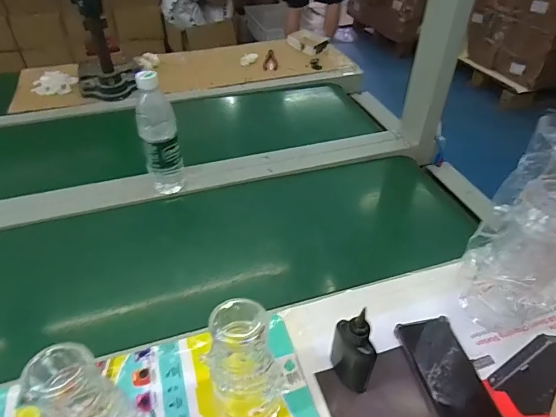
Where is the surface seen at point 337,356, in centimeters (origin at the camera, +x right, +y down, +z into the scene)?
(7.3, 18.3, 49.4)

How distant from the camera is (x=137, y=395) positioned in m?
0.483

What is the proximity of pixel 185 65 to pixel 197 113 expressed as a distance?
17.0 centimetres

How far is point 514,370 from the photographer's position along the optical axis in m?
0.513

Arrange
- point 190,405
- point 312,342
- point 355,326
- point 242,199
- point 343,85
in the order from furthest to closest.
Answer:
point 343,85 → point 242,199 → point 312,342 → point 190,405 → point 355,326

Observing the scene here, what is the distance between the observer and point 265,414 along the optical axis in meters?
0.473

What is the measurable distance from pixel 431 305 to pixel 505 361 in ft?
0.363

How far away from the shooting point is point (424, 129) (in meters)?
0.878

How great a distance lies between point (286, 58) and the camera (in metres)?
1.262

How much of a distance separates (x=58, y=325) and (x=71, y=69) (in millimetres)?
779

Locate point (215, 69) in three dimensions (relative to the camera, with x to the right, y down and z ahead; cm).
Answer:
(-19.2, -42.6, 121.3)

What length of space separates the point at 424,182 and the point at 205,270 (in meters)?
0.560

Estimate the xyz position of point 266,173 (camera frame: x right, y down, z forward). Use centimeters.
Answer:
(-2.3, -7.3, 82.6)

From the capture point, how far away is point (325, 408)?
0.473m

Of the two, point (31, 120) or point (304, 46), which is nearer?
point (31, 120)

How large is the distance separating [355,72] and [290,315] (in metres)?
0.861

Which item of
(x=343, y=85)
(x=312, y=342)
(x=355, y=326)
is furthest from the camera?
(x=343, y=85)

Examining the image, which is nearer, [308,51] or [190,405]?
[190,405]

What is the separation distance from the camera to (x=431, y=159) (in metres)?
0.936

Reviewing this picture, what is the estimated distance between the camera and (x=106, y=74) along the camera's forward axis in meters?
1.051

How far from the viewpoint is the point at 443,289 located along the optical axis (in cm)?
60.0

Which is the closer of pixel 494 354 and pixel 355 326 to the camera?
pixel 355 326

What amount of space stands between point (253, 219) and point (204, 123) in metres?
0.552
